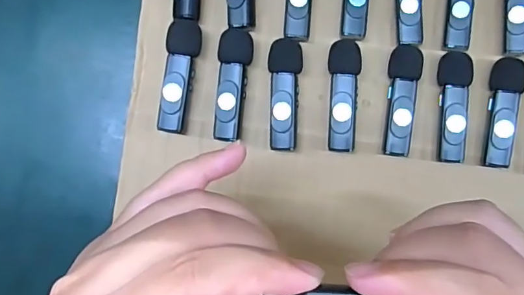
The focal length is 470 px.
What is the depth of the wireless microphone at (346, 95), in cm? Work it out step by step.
Edges: (344, 39), (344, 152)
True size across the line of sight ≈ 6.7 cm
Size in pixels = 152 - 39 = 113 px
Distance = focal length * true size / size in pixels = 470 * 6.7 / 113 = 27.9 cm
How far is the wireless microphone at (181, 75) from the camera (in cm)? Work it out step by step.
Edges: (186, 19), (174, 133)
True size across the line of sight ≈ 6.7 cm
Size in pixels = sqrt((186 - 174)^2 + (133 - 19)^2) = 115 px
Distance = focal length * true size / size in pixels = 470 * 6.7 / 115 = 27.4 cm
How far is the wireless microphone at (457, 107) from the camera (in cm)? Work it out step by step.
Edges: (454, 51), (454, 162)
True size across the line of sight ≈ 6.6 cm
Size in pixels = 162 - 51 = 111 px
Distance = focal length * true size / size in pixels = 470 * 6.6 / 111 = 27.9 cm
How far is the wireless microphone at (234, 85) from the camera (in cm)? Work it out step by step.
Edges: (237, 28), (225, 141)
True size across the line of sight ≈ 6.7 cm
Size in pixels = sqrt((237 - 225)^2 + (141 - 28)^2) = 114 px
Distance = focal length * true size / size in pixels = 470 * 6.7 / 114 = 27.6 cm
